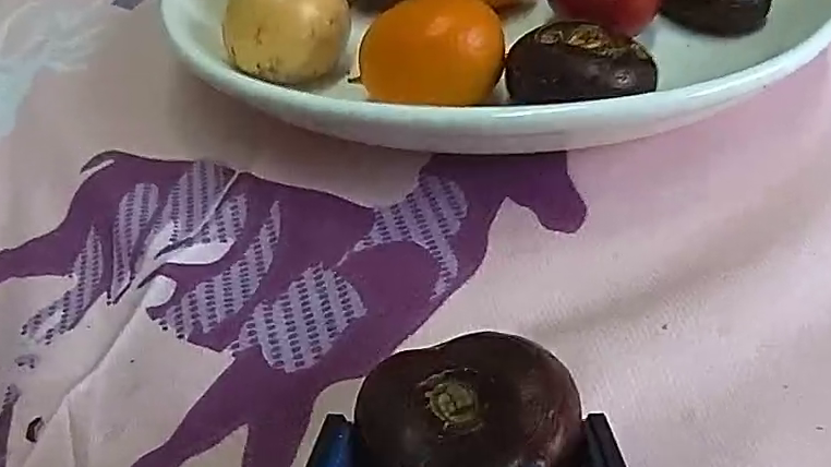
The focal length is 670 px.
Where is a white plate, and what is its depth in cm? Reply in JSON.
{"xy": [189, 0], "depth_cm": 21.7}
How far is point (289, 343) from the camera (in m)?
0.160
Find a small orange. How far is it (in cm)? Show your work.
Position in the image: (437, 49)
Edges: (360, 44), (504, 51)
Apparent span = sqrt((504 - 360)**2 + (51 - 44)**2) = 144 px
Physical span ~ 4.0 cm
Distance = focal length * physical span / apparent span = 670 * 4.0 / 144 = 18.6 cm
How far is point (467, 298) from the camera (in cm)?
16.2
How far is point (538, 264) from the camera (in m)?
0.167
